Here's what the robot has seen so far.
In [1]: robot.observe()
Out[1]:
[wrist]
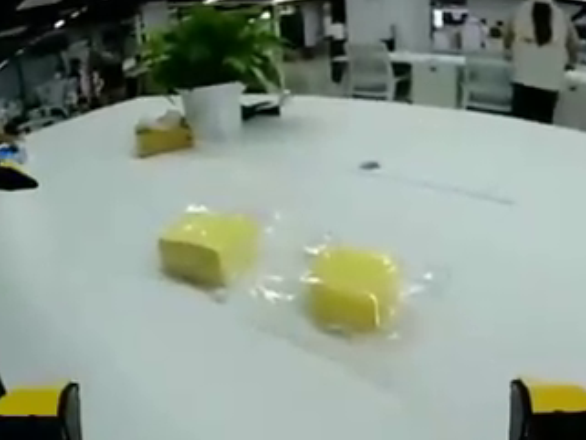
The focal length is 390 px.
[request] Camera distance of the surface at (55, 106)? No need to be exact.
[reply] 451 cm
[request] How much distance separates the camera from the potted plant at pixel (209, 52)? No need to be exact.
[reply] 78 cm
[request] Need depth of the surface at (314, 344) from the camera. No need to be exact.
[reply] 29 cm
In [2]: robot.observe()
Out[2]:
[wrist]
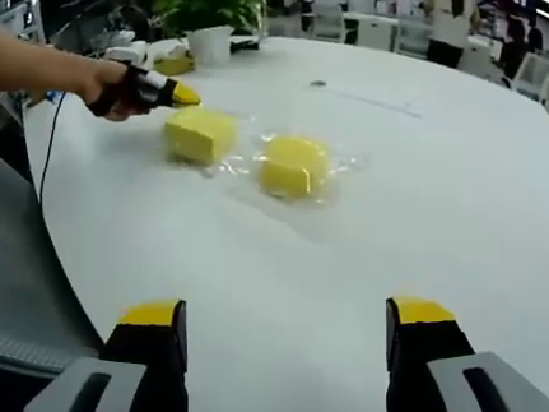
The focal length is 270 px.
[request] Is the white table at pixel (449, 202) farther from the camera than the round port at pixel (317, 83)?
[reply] no
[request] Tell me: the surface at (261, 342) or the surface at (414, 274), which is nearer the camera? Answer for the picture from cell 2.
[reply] the surface at (261, 342)
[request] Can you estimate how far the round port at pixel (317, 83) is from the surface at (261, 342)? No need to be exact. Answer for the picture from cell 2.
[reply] 56 cm
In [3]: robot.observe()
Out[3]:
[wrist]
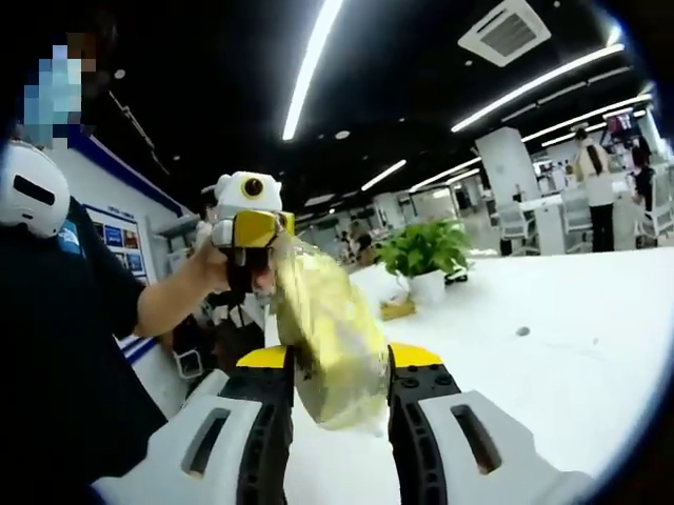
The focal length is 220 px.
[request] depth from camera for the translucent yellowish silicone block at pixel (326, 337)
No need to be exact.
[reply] 9 cm
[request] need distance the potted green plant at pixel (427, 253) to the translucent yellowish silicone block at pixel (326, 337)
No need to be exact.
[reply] 72 cm
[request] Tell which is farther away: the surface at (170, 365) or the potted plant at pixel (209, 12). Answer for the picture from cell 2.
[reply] the potted plant at pixel (209, 12)
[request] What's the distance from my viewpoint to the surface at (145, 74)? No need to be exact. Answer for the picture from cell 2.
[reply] 34 cm
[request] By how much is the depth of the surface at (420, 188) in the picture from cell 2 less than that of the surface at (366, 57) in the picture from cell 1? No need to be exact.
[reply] 301 cm
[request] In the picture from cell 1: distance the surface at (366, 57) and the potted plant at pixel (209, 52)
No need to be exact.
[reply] 290 cm
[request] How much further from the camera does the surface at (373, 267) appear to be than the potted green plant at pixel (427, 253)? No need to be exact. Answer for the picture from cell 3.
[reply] 119 cm
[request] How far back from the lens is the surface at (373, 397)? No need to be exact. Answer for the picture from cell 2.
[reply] 14 cm
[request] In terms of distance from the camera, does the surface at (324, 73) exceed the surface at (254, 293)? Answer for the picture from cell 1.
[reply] yes
